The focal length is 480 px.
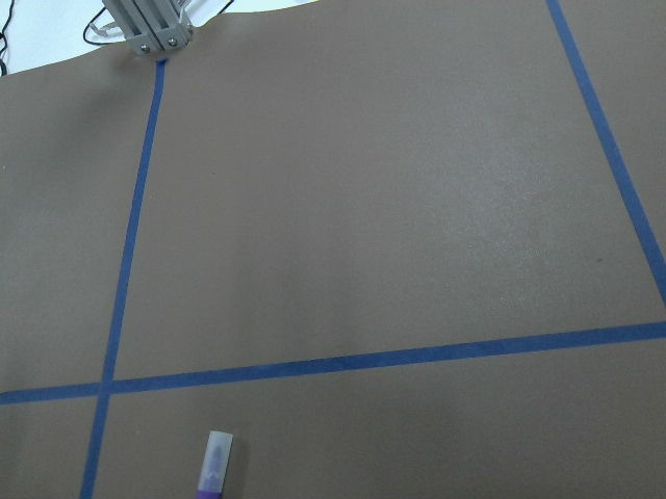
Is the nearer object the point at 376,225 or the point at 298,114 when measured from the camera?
the point at 376,225

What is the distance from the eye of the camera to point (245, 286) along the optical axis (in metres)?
0.376

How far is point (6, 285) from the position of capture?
43.3cm

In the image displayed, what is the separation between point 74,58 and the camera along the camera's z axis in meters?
0.575

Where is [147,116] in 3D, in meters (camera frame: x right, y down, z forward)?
(-0.192, -0.135, 0.496)

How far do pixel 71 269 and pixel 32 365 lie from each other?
85mm

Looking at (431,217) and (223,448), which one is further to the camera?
(431,217)

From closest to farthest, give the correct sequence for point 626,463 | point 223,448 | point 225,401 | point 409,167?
1. point 626,463
2. point 223,448
3. point 225,401
4. point 409,167

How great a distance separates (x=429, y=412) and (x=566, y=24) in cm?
36.0

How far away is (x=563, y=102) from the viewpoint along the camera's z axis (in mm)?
389

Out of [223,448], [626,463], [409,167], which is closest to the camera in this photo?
[626,463]

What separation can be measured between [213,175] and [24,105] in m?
0.293

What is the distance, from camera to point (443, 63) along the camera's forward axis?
0.438m

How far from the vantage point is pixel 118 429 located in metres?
0.344

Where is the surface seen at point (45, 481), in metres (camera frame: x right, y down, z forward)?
(-0.204, 0.166, 0.338)

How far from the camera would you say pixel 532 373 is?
0.985ft

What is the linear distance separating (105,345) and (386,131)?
0.953 ft

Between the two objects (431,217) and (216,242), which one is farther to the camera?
(216,242)

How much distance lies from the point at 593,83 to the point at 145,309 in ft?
1.339

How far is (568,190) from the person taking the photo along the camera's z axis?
35.2cm

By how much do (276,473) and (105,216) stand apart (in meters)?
0.282

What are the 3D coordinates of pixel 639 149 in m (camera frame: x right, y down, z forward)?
(0.227, -0.073, 0.355)

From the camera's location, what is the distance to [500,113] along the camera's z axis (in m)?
0.398
